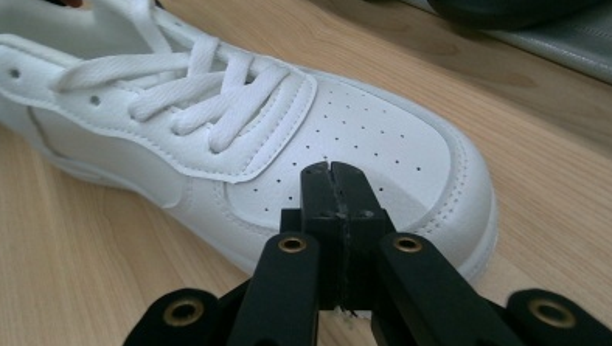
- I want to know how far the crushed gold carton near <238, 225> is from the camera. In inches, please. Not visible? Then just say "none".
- none
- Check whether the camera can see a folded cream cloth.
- no
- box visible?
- no
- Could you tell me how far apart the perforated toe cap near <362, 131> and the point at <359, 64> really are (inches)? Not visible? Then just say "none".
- 4.5 inches
